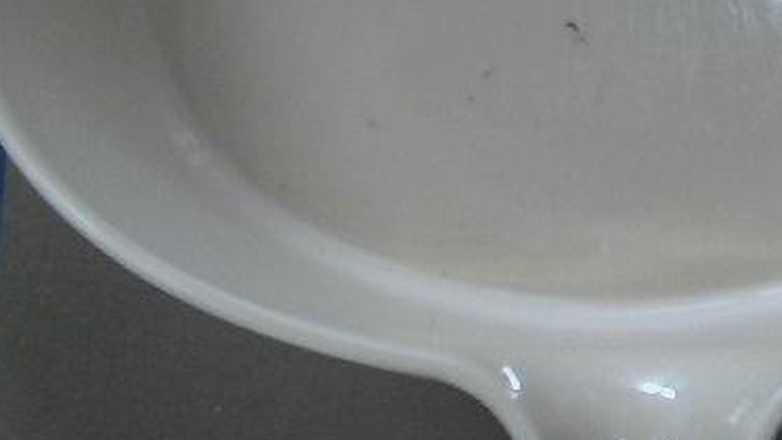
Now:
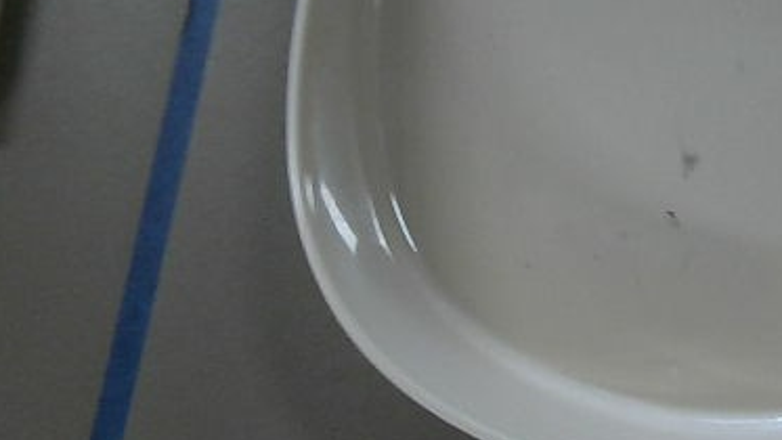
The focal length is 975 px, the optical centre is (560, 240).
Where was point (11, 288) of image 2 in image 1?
out of view
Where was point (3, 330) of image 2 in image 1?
out of view
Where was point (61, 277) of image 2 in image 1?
out of view
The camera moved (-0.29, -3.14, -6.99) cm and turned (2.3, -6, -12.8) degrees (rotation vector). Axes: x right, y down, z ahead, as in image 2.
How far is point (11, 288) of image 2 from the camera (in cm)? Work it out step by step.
Same point in image 1: out of view, so can't triangulate
Estimated depth ≈ 32.0 cm
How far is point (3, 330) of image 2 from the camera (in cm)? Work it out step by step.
Same point in image 1: out of view, so can't triangulate
Estimated depth ≈ 31.9 cm
